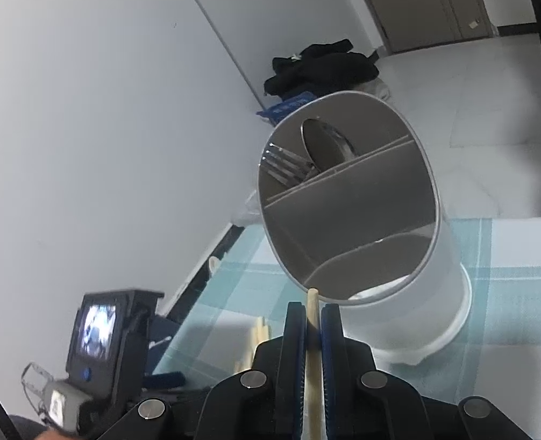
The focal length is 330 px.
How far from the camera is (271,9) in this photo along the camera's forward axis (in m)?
1.469

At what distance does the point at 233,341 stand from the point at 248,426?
29.5cm

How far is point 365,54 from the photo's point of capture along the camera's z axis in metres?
2.168

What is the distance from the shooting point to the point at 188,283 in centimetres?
116.0

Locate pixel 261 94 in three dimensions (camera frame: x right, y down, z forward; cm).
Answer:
(-5.1, -56.7, 142.9)

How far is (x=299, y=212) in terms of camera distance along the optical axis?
21.7 centimetres

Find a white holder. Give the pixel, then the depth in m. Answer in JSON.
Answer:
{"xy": [391, 285], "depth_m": 0.177}

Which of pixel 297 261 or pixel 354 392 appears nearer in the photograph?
pixel 354 392

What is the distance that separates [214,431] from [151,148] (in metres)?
1.122

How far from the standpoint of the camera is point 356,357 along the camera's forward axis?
0.090 metres

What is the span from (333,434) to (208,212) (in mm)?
1201

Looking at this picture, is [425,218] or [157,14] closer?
[425,218]

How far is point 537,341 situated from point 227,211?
1188mm

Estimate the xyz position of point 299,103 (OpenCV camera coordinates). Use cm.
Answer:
(11.0, -47.0, 127.8)

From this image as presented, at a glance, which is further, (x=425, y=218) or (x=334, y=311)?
(x=425, y=218)

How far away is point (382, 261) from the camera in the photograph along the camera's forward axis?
18.4 cm

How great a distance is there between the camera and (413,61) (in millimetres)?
1911

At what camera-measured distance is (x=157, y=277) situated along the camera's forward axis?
3.574ft
